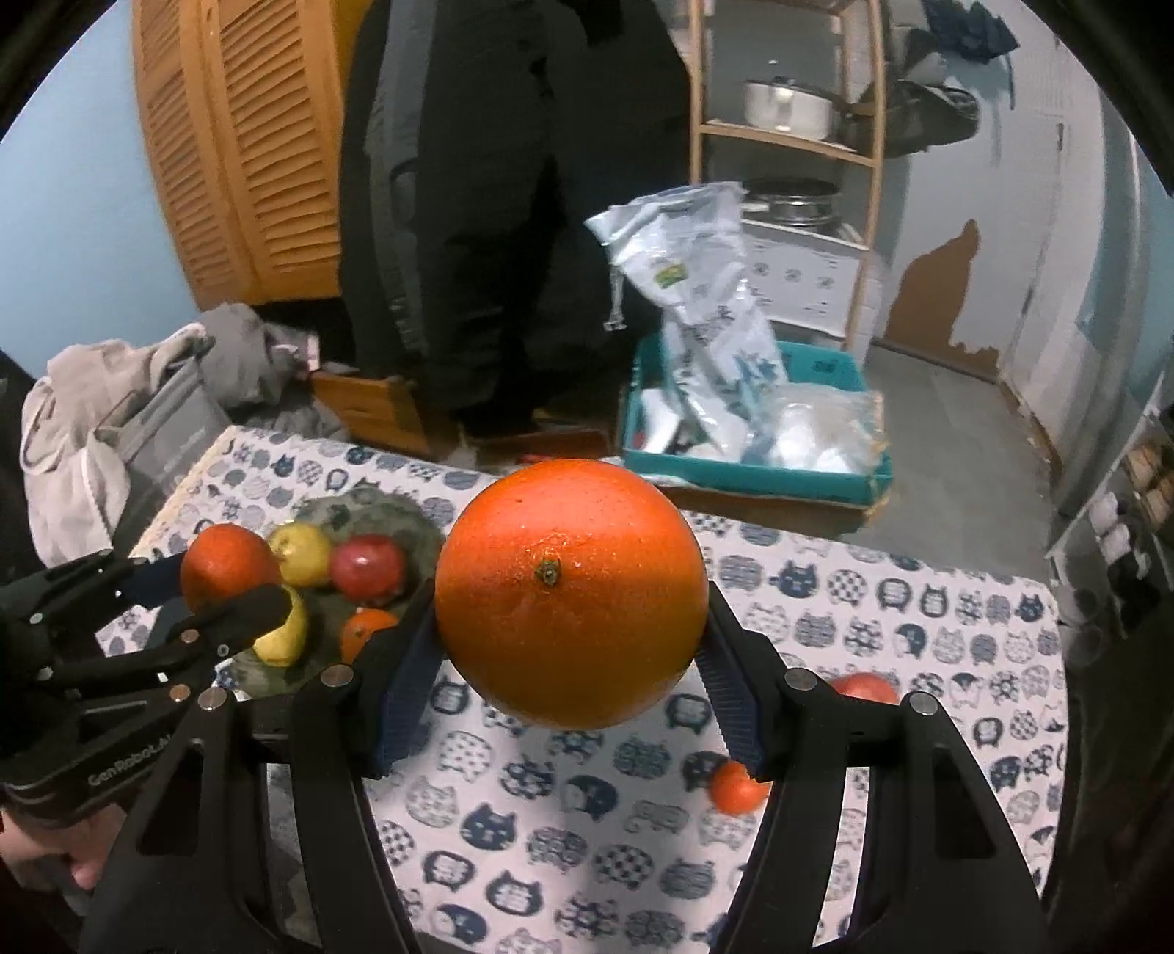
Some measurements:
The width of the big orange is 6.3cm.
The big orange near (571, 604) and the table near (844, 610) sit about 36.8cm from each other.
